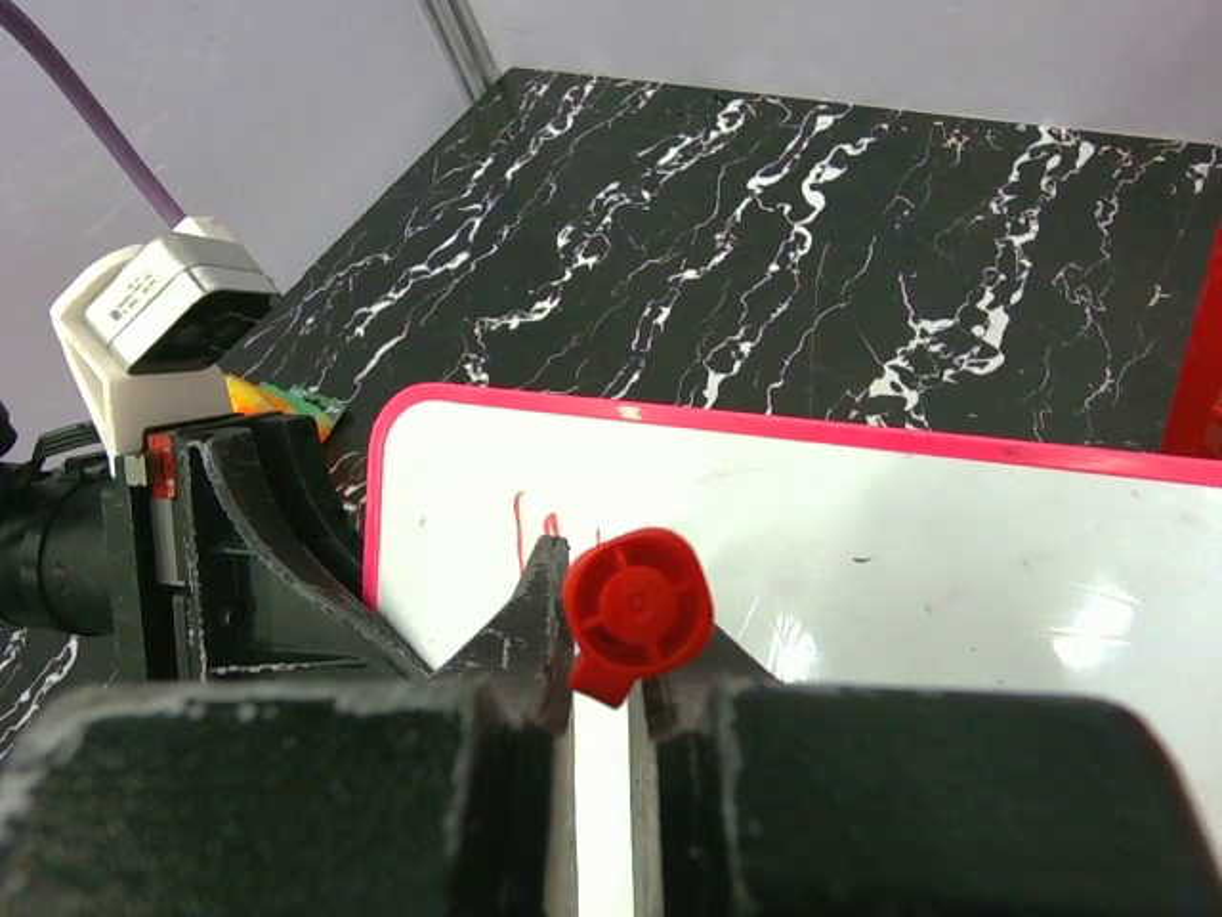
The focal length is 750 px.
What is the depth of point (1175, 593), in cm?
16.9
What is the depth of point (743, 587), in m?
0.212
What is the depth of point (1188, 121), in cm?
45.0
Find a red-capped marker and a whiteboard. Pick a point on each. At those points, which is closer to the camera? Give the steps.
Red-capped marker: pixel (638, 602), depth ≈ 8.3 cm
Whiteboard: pixel (905, 558), depth ≈ 19.3 cm
Depths: 8.3 < 19.3
Closer to the camera: red-capped marker
